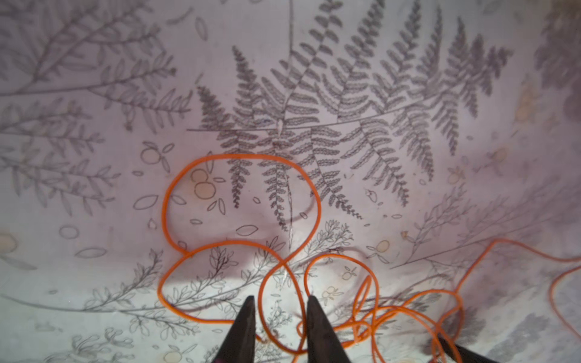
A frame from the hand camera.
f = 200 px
Pixel (326, 32) and pixel (523, 163): how much farther off is the second one?
around 47 millimetres

Quick one: depth of pixel (453, 176)?
around 121 millimetres

Report the depth difference of pixel (373, 276) with respect to pixel (453, 54).
around 31 millimetres

what is distance of pixel (67, 335) to the camera
around 96 millimetres

What is the distance between pixel (269, 184) and pixel (453, 54), measured point to point?
around 107 millimetres

Find the depth of pixel (269, 184).
around 97 millimetres

